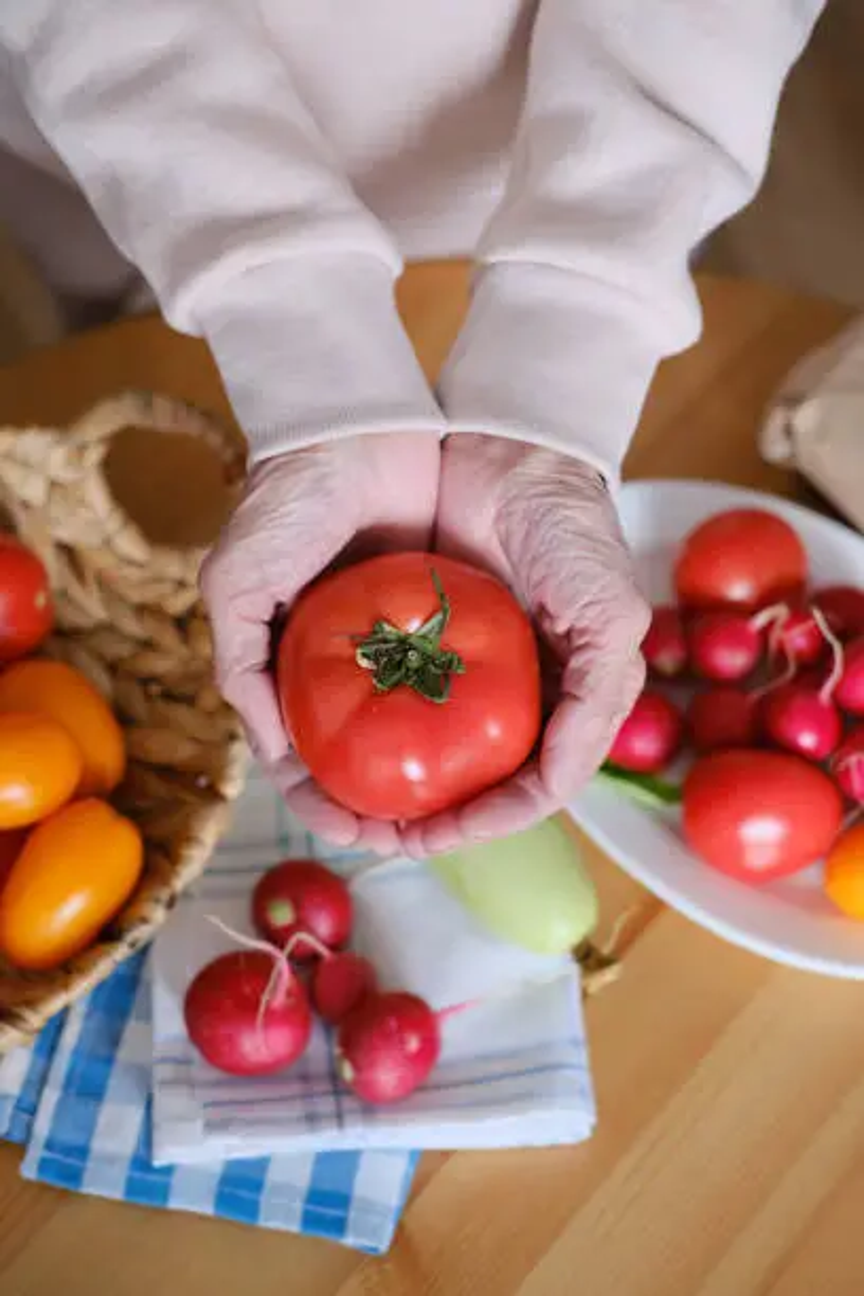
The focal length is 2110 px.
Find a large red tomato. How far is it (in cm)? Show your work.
Position in the image: (409, 685)
Edge pixels: (291, 617), (530, 750)
Span in the image = √((530 - 291)² + (750 - 617)²) = 274 px
Actual span ≈ 10.6 cm
Depth = focal length · actual span / span in the image = 2110 · 10.6 / 274 = 81.6 cm
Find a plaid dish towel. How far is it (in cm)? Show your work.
Position in the image: (407, 949)
Edge pixels: (157, 983), (585, 1059)
Span in the image = √((585 - 157)² + (1059 - 983)²) = 435 px
Actual span ≈ 18.6 cm
Depth = focal length · actual span / span in the image = 2110 · 18.6 / 435 = 90.2 cm
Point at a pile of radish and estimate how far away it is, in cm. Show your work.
Position in the image: (306, 985)
Edge pixels: (219, 924), (428, 1072)
Span in the image = √((428 - 219)² + (1072 - 924)²) = 256 px
Actual span ≈ 10.8 cm
Depth = focal length · actual span / span in the image = 2110 · 10.8 / 256 = 89.0 cm
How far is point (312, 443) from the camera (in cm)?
83.0
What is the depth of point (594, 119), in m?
0.86
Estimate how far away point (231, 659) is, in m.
0.85
